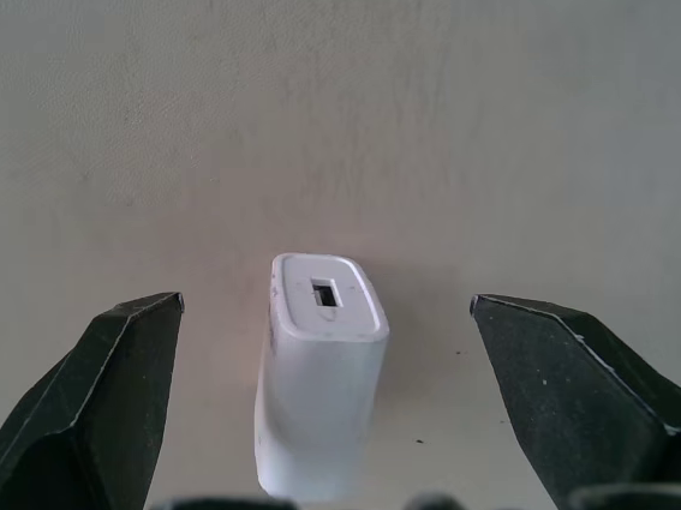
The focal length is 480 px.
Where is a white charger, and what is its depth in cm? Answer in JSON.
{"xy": [320, 378], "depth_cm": 9.6}
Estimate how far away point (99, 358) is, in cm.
6.7
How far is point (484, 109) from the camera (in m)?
0.117
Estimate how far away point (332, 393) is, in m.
0.097
